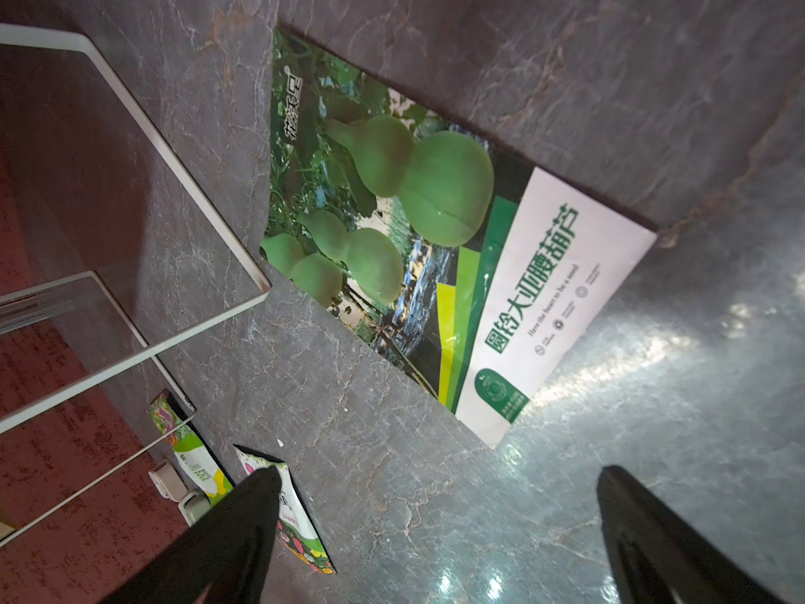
Query: Work out how far left or right the gourd packet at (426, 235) is from the claw. Answer in millimetres. Positive means right.
Result: -4
Query: How far is the gourd packet from me, looking through this camera? Answer in millimetres.
Result: 152
